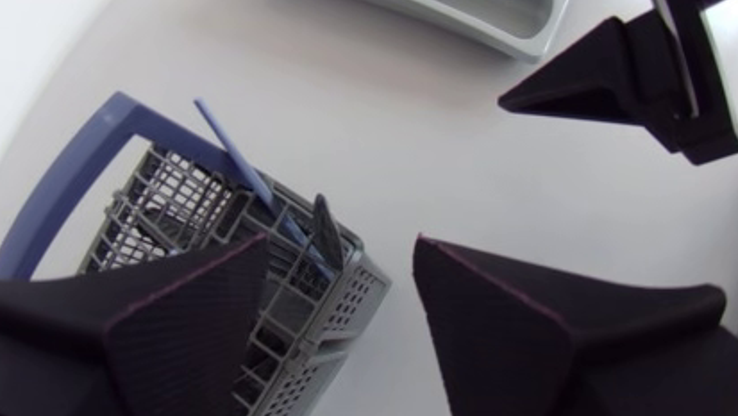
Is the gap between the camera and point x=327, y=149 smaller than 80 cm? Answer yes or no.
yes
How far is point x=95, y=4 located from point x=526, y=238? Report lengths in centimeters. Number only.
69.1
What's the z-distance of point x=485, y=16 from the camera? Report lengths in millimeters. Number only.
336
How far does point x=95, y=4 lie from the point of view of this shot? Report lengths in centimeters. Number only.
48.9
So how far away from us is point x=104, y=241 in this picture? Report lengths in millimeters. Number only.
208
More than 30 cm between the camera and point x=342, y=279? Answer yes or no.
no
